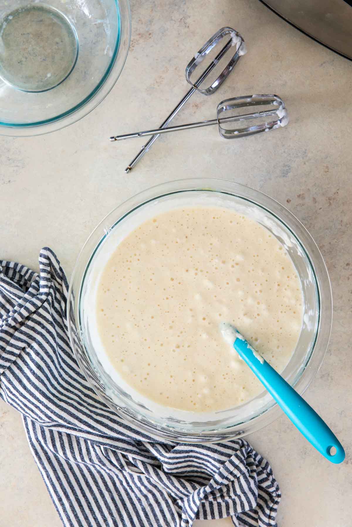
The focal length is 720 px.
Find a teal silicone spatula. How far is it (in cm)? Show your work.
Location: (287, 398)
Endpoints: (221, 323), (342, 460)
Size in the image = √((342 - 221)² + (460 - 323)²) = 183 px
Actual size ≈ 16.1 cm
Distance = focal length · actual size / size in the image = 720 · 16.1 / 183 = 63.3 cm
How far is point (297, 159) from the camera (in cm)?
78.1
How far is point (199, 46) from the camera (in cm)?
78.2
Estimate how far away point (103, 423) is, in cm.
76.9
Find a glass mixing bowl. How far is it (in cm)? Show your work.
Location: (301, 263)
Endpoints: (145, 431), (257, 191)
Size in the image = √((257 - 145)² + (431 - 191)²) = 265 px
Actual size ≈ 27.5 cm
Distance = focal length · actual size / size in the image = 720 · 27.5 / 265 = 74.7 cm
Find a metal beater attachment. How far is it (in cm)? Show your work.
Location: (231, 117)
Endpoints: (110, 139), (285, 109)
Size in the image = √((285 - 110)² + (139 - 109)²) = 178 px
Actual size ≈ 19.2 cm
Distance = focal length · actual size / size in the image = 720 · 19.2 / 178 = 77.7 cm
